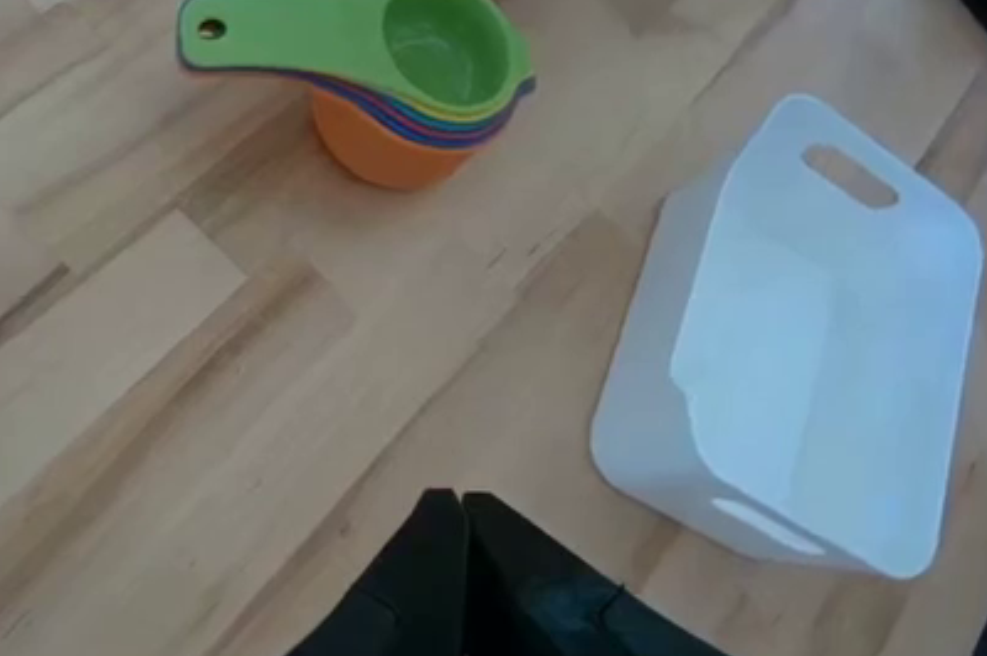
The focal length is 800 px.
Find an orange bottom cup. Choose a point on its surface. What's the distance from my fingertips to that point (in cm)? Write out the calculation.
Where the fingertips would meet: at (472, 534), depth ≈ 11.0 cm
Orange bottom cup: at (396, 164), depth ≈ 33.7 cm
Forward = object depth - fingertip depth = 33.7 - 11.0 = 22.7 cm
Right of the fingertips ≈ -1.1 cm
Down from the fingertips ≈ -11.6 cm
Straight-line distance = sqrt(forward^2 + right^2 + down^2) = sqrt(22.7^2 + (-1.1)^2 + (-11.6)^2) = 25.5 cm
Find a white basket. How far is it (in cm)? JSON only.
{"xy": [773, 432], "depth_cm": 42.5}
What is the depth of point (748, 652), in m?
0.397
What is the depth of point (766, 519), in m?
0.329
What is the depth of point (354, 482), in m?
0.339
